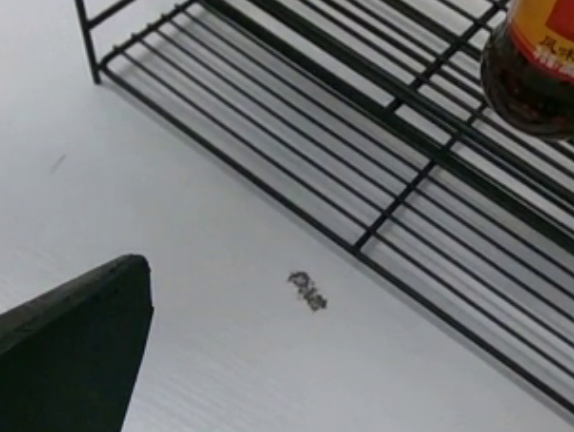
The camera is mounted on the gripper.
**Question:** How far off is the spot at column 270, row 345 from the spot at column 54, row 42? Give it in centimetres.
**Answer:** 26.5 centimetres

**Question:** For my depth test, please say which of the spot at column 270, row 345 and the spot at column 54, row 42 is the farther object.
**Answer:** the spot at column 54, row 42

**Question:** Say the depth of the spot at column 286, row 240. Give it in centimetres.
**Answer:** 45.9 centimetres

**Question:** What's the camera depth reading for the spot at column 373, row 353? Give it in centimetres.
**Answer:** 42.4 centimetres

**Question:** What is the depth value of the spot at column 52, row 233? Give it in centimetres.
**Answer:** 45.7 centimetres

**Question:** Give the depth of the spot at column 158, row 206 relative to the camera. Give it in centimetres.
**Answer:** 46.8 centimetres

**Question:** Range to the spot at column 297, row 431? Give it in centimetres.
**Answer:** 40.1 centimetres

